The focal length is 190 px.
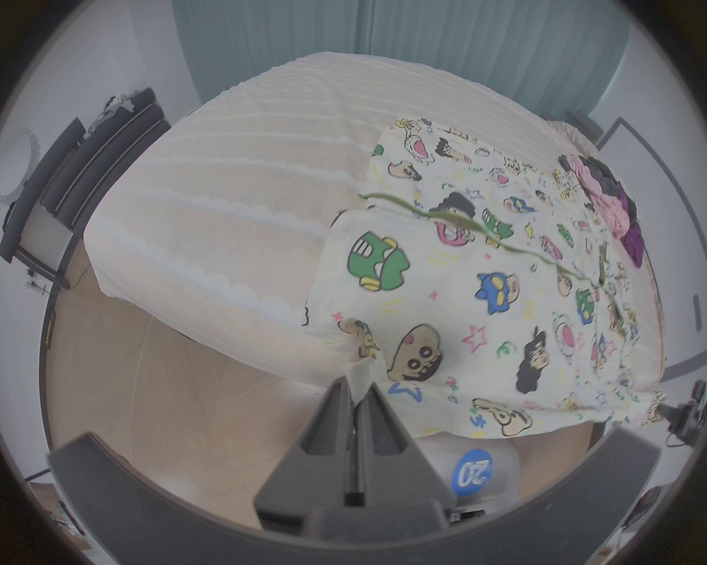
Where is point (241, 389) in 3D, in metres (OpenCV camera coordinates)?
(-0.324, 0.315, 0.466)

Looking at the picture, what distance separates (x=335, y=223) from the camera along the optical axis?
0.544ft

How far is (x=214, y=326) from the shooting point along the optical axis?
0.15m

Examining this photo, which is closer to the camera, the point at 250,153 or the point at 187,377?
the point at 250,153

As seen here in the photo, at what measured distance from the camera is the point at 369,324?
138 mm

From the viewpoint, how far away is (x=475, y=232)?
0.17 meters

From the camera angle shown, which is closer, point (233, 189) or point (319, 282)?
point (319, 282)

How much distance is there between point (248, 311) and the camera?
14.2 centimetres

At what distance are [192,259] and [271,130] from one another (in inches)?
9.24

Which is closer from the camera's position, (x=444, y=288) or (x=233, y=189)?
(x=444, y=288)

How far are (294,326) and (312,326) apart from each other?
0.049 feet

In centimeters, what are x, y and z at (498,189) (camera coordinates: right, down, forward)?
(20.5, -13.0, 21.1)

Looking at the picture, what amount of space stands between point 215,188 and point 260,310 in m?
0.17

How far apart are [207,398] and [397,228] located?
0.70 m

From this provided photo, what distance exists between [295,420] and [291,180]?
57.2 centimetres

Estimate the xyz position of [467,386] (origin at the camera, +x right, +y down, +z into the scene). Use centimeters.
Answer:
(9.3, 8.4, 12.7)

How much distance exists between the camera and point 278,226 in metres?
0.17

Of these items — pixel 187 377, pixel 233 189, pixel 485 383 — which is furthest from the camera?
pixel 187 377

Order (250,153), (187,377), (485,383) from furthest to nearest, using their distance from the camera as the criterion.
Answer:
1. (187,377)
2. (250,153)
3. (485,383)

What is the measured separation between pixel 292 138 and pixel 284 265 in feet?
0.69

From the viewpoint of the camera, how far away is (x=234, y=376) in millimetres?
478

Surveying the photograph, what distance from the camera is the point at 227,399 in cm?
45.1

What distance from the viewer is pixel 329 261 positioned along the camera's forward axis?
0.501ft
